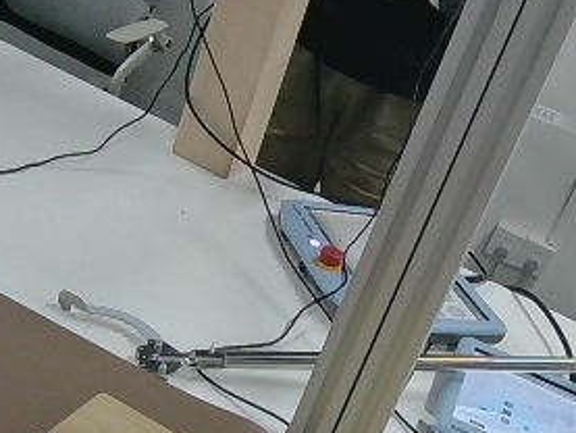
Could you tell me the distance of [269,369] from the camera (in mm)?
971

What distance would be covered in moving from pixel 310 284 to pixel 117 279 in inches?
9.50

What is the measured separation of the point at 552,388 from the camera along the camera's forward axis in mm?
1084

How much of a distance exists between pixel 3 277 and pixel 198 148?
0.446 m

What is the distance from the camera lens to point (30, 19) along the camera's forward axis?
2.503 metres

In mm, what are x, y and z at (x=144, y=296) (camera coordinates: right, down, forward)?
(-154, 86, 1041)

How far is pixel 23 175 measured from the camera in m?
1.197

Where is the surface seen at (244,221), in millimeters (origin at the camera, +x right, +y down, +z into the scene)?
(-57, 7, 1273)

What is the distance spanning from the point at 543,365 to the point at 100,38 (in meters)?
1.673

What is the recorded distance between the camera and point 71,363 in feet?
2.413

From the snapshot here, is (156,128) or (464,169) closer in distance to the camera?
(464,169)

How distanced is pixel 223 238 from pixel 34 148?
10.85 inches

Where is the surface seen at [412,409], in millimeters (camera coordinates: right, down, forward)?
(133, 205, 1011)

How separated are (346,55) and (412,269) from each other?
1.060m

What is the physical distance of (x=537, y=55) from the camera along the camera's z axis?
1.804 feet

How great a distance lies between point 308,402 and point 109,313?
36.1 cm

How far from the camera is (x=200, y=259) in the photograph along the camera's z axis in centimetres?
115.3

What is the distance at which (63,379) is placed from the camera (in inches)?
28.19

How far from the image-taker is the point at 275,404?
94.1cm
